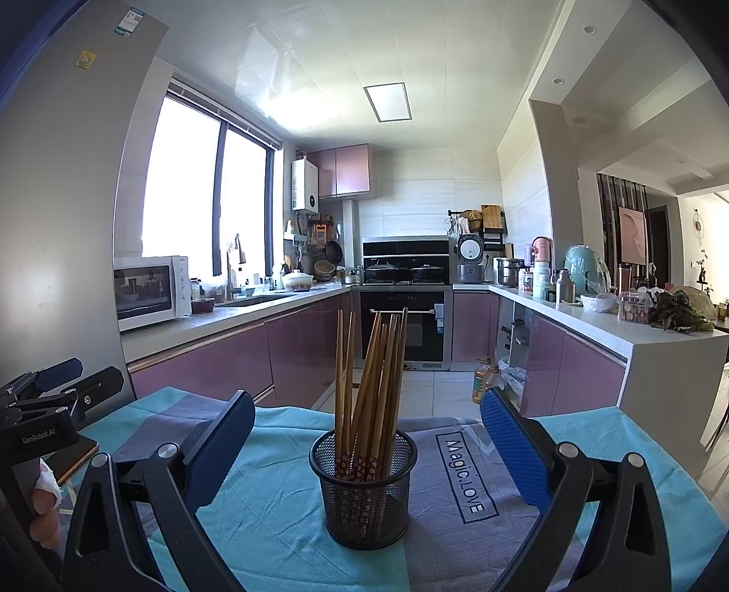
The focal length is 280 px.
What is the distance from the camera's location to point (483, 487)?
23.6 cm

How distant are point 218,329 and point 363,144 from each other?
2309 mm

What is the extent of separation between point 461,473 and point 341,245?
106.77 inches

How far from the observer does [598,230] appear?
192.9 centimetres

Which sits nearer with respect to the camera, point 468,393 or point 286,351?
point 286,351

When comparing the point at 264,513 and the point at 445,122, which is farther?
the point at 445,122

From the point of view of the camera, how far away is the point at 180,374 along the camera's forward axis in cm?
67.3

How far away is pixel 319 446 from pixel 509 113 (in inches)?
96.52

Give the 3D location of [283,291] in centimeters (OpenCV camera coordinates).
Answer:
(-62.9, -18.0, 203.7)

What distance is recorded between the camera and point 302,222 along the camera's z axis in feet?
8.190

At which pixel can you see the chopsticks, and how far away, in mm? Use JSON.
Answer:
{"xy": [368, 379], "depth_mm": 247}

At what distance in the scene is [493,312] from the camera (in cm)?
207.1

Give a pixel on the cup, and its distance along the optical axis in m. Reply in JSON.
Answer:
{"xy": [362, 489], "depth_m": 0.158}

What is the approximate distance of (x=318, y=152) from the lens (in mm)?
2468

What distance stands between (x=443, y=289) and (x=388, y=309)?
1.564 feet

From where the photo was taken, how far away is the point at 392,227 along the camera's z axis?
2.675 m

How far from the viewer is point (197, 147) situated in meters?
1.306

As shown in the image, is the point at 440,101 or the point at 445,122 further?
the point at 445,122

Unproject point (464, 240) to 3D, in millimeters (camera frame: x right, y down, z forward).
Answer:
(871, -669, 2348)
